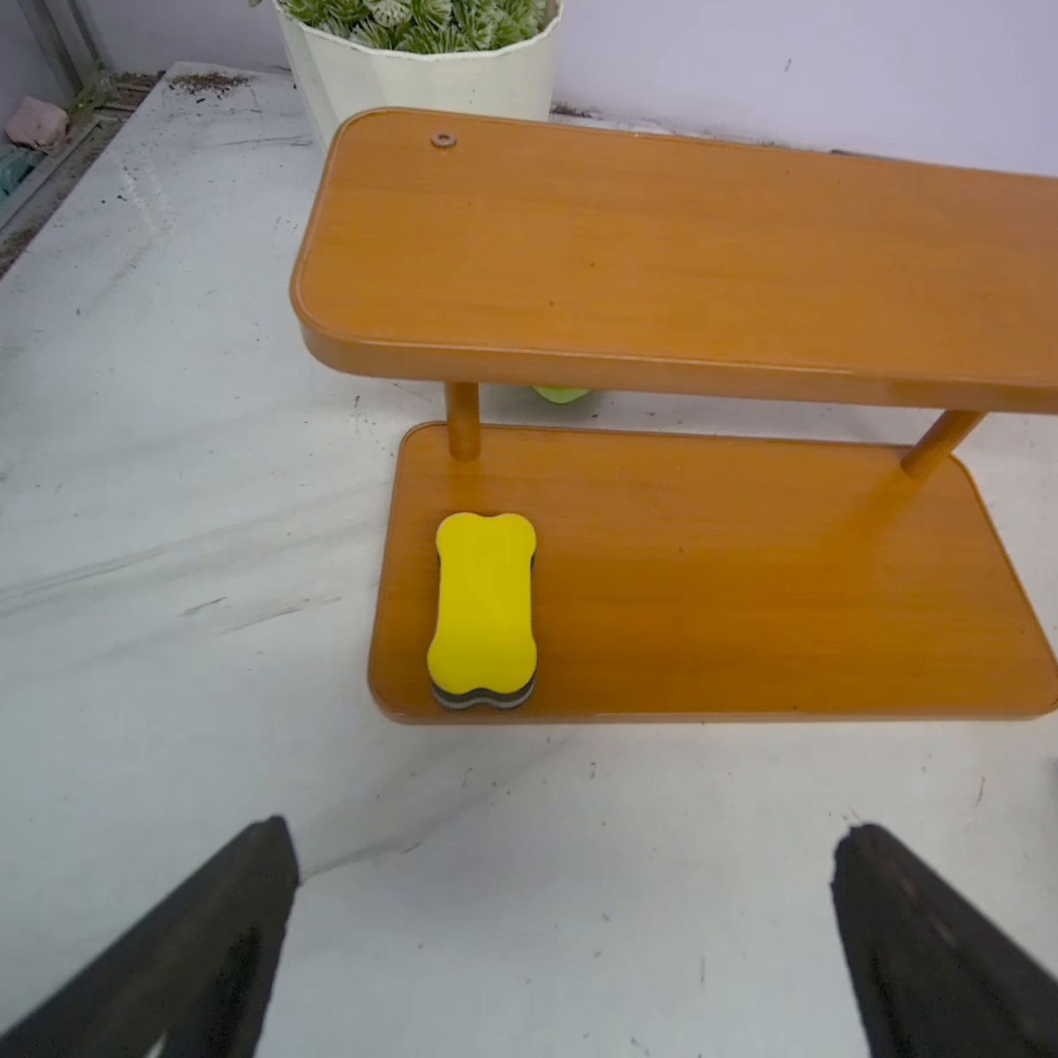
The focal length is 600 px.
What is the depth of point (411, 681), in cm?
23.0
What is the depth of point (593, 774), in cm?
22.8
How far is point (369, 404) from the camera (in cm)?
30.9
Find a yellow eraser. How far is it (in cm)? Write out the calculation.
Pixel: (483, 655)
Endpoints: (481, 516), (481, 702)
Span in the image = 702 − 516 = 186 px
Real span ≈ 7.0 cm
Depth = focal length × real span ÷ span in the image = 600 × 7.0 ÷ 186 = 22.6 cm
